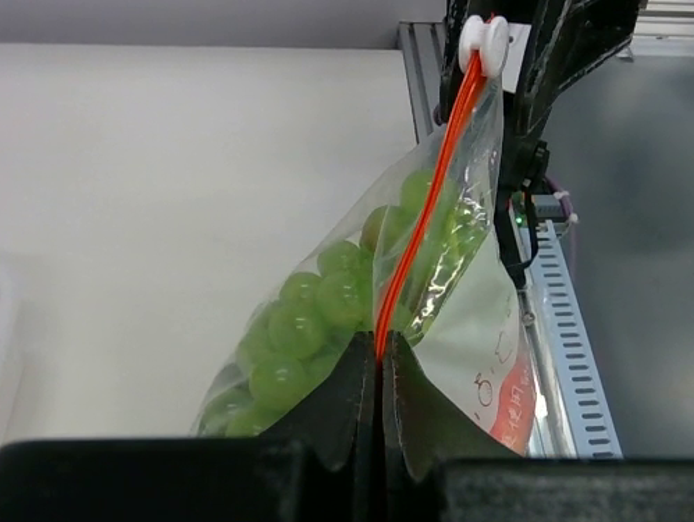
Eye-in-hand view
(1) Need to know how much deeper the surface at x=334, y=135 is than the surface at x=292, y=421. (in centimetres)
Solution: 53.4 cm
